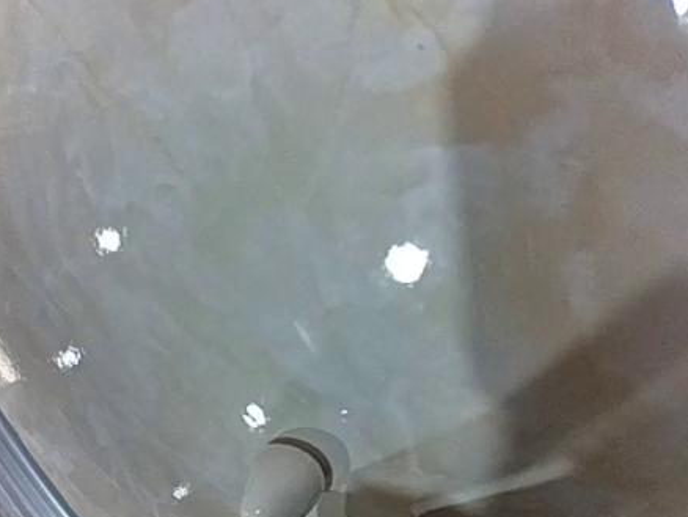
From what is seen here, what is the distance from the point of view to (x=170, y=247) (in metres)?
0.101

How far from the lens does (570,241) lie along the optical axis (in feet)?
0.210

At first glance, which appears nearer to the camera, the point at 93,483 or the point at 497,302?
the point at 497,302

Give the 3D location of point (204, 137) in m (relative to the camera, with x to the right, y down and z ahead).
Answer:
(-0.024, -0.021, 0.089)

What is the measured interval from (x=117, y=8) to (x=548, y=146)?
3.27 inches

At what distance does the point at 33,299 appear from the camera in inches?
5.55

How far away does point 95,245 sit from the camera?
0.378ft

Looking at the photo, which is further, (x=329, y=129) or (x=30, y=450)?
(x=30, y=450)

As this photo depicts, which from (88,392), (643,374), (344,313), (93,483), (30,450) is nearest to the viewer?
(643,374)

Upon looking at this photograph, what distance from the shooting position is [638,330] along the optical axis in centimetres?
6.2

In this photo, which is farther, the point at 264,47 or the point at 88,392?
the point at 88,392

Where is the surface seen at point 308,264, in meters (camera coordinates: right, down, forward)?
(-0.006, 0.001, 0.086)

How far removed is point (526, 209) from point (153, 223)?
7.1cm

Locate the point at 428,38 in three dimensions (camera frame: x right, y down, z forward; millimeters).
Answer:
(11, -29, 65)

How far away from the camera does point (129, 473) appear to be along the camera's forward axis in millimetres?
143

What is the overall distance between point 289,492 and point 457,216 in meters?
0.058

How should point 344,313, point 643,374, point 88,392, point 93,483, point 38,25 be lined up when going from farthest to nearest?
point 93,483
point 88,392
point 38,25
point 344,313
point 643,374

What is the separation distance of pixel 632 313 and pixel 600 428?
0.018 m

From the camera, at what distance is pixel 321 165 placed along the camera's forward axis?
0.259ft

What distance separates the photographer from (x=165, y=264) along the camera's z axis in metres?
0.104

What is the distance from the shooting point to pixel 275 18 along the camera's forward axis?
2.96 inches
